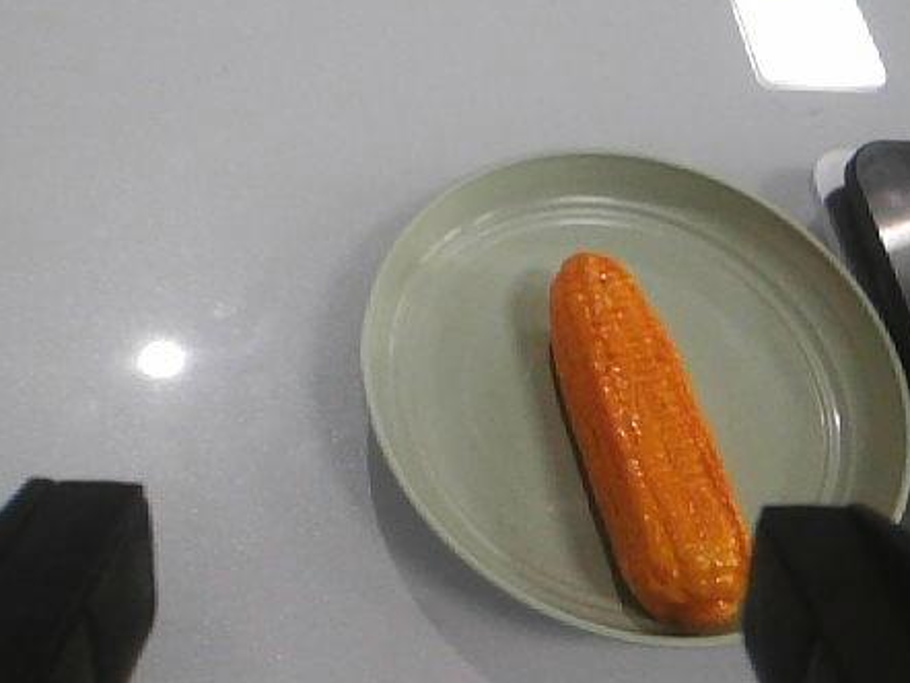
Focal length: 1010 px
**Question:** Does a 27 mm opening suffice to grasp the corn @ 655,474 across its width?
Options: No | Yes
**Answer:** No

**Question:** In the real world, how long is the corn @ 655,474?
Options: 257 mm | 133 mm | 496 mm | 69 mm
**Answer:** 133 mm

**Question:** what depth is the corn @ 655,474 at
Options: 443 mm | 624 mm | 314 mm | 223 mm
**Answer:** 314 mm

